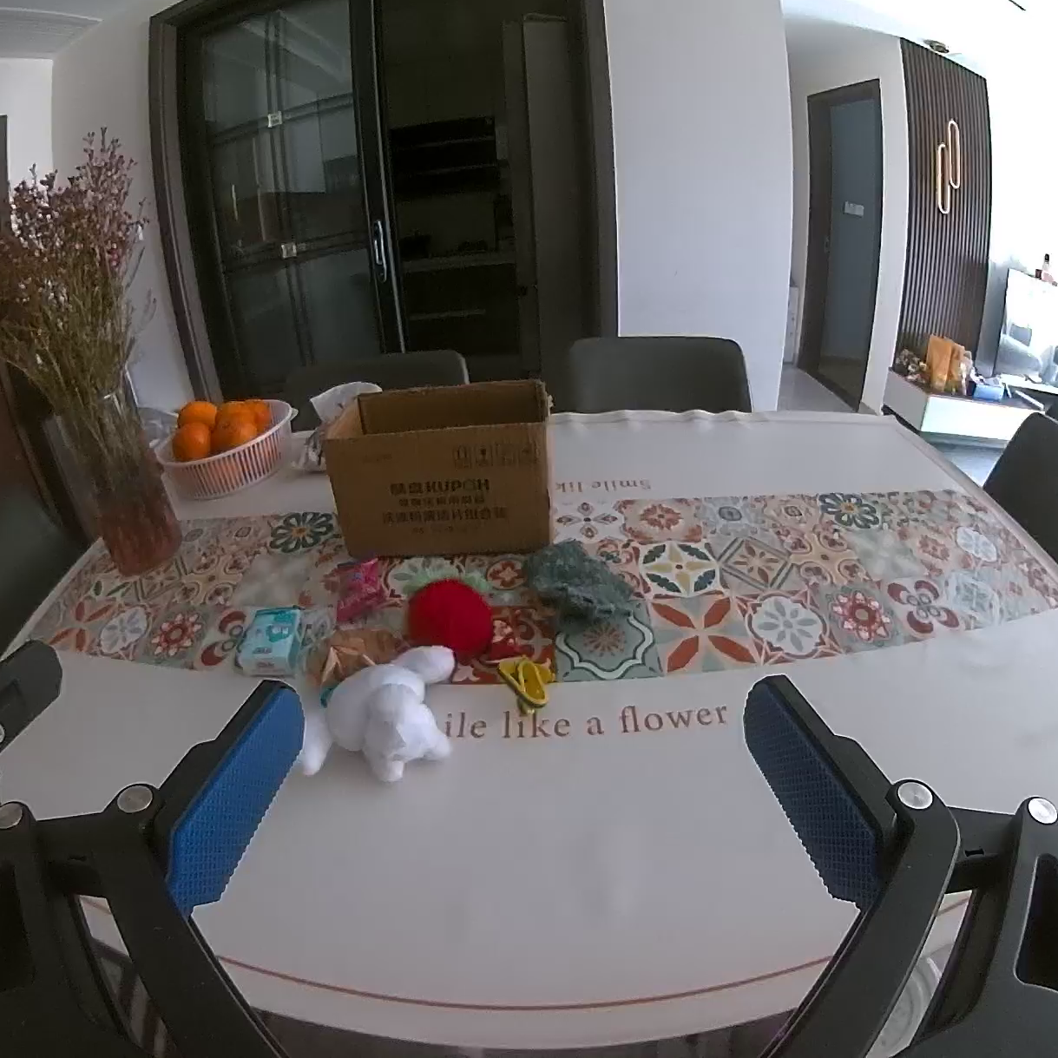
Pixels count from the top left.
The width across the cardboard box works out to 9.1 inches.
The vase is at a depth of 22.9 inches.
